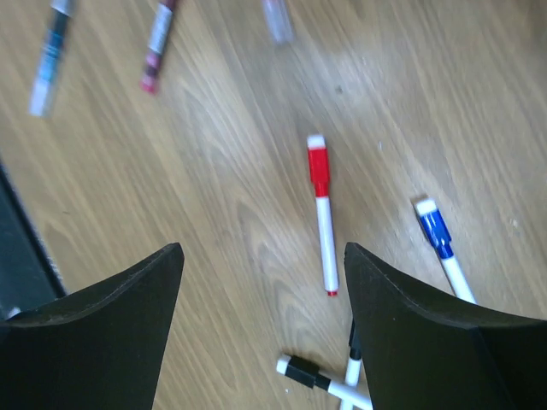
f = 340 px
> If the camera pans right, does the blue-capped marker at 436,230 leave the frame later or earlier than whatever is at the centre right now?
Later
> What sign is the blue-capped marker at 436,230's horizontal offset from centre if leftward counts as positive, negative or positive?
Negative
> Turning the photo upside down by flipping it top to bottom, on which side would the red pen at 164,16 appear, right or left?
Left
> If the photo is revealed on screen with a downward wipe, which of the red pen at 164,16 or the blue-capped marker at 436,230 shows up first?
The red pen
